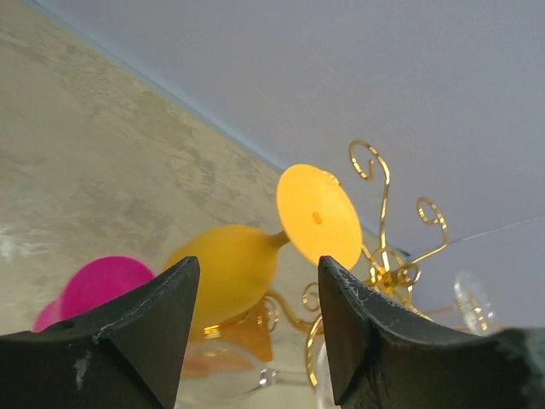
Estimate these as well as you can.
Operator: For this image, is the camera closer to the spot at (232, 238) or not, when compared with the spot at (485, 39)? Return a boolean.
Robot: true
Operator: Any idea how far the spot at (232, 238) is from the spot at (424, 81) in meters? Reply in plain English.
Robot: Roughly 0.482 m in a straight line.
Operator: Give the depth of the spot at (424, 81) relative to the camera. (in meters) Reply in plain English.
Robot: I'd say 0.561 m.
